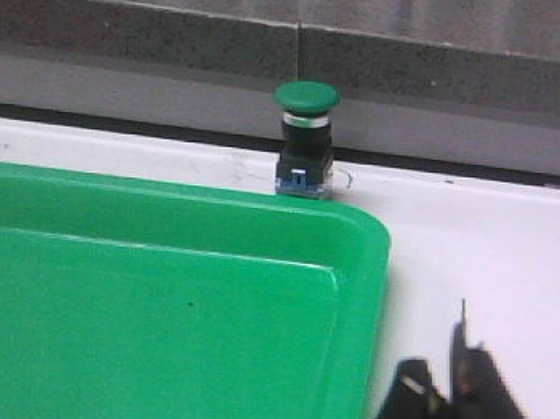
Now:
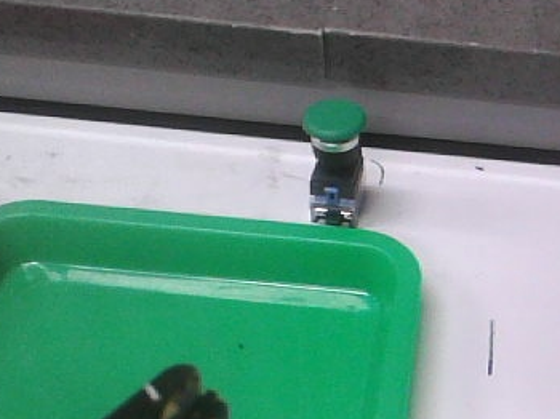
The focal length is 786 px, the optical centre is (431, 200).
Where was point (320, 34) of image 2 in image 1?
[297, 28]
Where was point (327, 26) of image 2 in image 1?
[303, 22]
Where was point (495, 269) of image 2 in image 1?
[465, 259]
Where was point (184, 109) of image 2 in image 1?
[149, 115]
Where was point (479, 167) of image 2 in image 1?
[449, 181]
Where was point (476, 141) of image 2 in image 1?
[445, 158]
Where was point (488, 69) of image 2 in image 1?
[461, 71]
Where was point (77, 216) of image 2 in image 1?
[25, 174]
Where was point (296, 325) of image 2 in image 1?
[252, 292]
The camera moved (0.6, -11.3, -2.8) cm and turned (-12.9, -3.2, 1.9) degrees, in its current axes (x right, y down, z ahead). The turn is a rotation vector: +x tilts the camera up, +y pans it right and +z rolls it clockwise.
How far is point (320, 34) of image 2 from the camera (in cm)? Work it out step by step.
In image 1: (297, 28)
Lens distortion: small
With the camera's turn undone = (297, 28) rotated by (12.9, 3.2, -1.9) degrees = (324, -164)
Shift in y = -164 - 34 = -198 px
Pixels from centre = -164 - 200 = -364 px
Depth = (focal length * move down - pixels from centre * move ahead) / shift = (786 * (-11.3) - (-364) * (-2.8)) / (-198) = (-8881.8 - 1019.2) / (-198) = -9901 / (-198) = 50.0 cm
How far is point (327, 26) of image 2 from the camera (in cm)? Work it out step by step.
In image 1: (303, 22)
Lens distortion: small
With the camera's turn undone = (303, 22) rotated by (12.9, 3.2, -1.9) degrees = (330, -171)
Shift in y = -171 - 26 = -197 px
Pixels from centre = -171 - 200 = -371 px
Depth = (focal length * move down - pixels from centre * move ahead) / shift = (786 * (-11.3) - (-371) * (-2.8)) / (-197) = (-8881.8 - 1038.8) / (-197) = -9920.6 / (-197) = 50.4 cm
